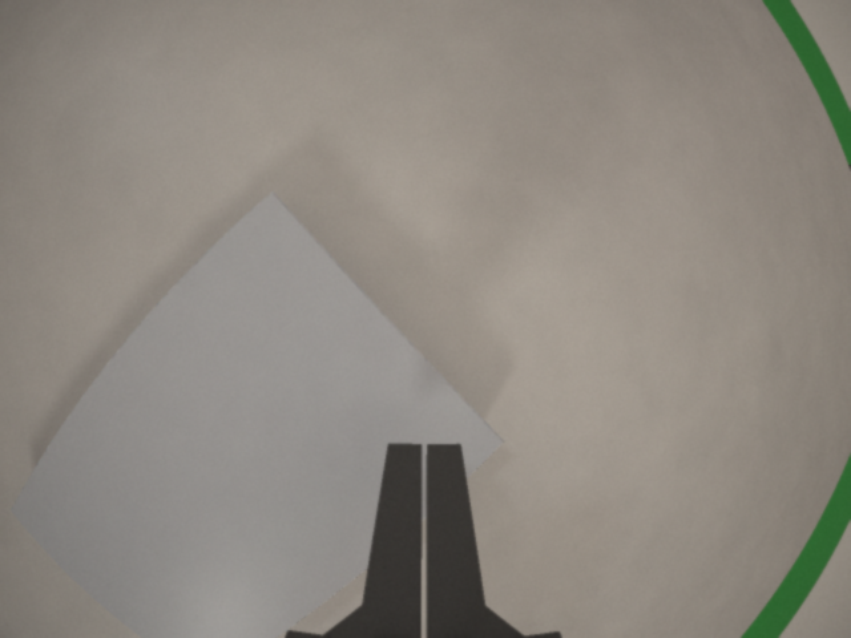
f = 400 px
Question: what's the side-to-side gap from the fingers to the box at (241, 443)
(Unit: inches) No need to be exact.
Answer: Left: 2 inches.

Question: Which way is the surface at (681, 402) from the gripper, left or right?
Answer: Right.

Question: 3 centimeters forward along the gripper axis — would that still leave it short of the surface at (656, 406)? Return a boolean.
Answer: True

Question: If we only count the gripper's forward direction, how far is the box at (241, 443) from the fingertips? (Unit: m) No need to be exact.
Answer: 0.01 meters.

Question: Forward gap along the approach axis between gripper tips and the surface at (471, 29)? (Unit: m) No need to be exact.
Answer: 0.13 meters.

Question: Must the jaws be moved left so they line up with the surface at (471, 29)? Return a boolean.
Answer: False

